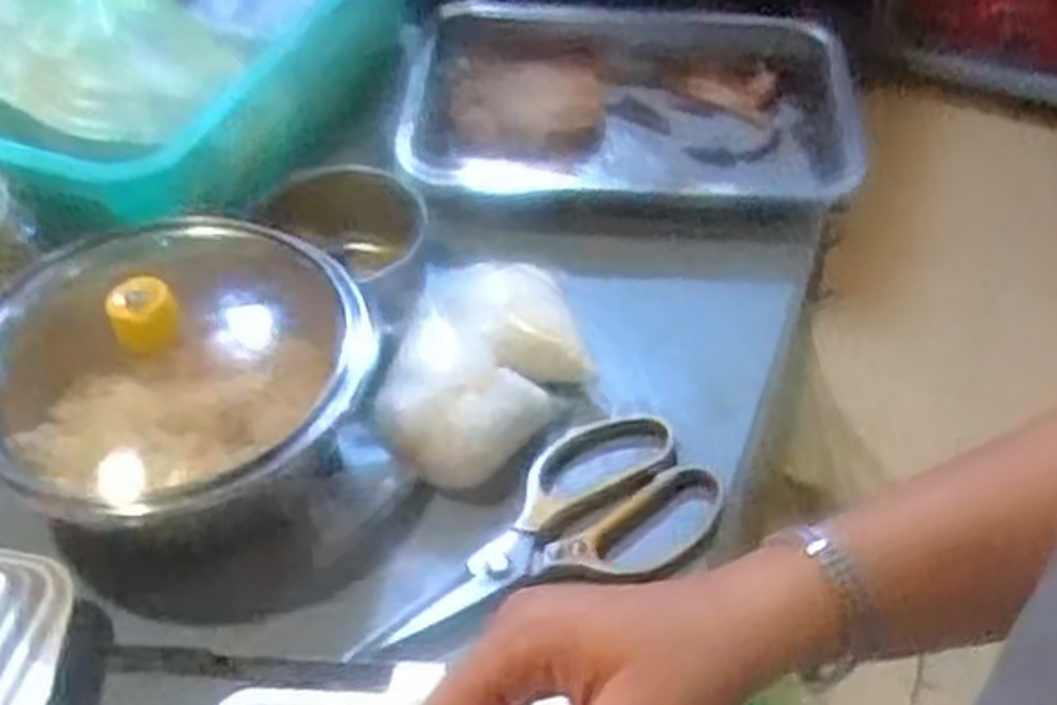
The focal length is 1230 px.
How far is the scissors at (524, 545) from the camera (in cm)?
65.6
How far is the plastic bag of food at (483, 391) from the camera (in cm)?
70.7
